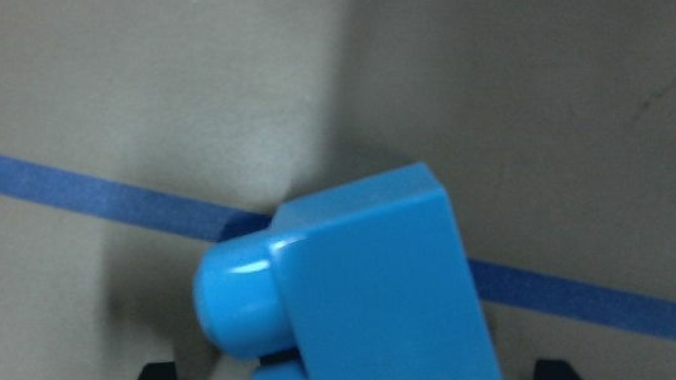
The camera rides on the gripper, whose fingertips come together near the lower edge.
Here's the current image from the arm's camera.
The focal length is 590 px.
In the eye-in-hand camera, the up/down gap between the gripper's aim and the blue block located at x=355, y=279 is 4.1cm up.
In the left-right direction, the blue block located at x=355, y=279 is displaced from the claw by 0.4cm to the left.
